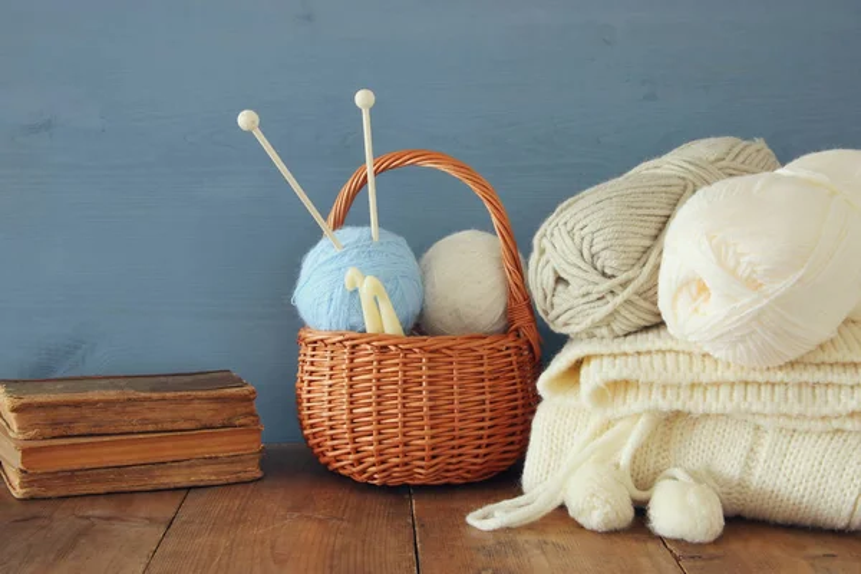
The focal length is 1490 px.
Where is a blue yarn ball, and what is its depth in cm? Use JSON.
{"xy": [369, 260], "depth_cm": 111.5}
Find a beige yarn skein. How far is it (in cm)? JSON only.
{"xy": [626, 238], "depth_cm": 104.3}
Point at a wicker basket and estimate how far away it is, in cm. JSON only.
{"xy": [422, 376], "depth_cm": 109.9}
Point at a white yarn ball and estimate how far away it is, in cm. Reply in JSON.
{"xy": [464, 286], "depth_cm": 113.4}
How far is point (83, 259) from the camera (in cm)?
127.6
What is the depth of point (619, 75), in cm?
128.3
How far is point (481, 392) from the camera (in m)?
1.114
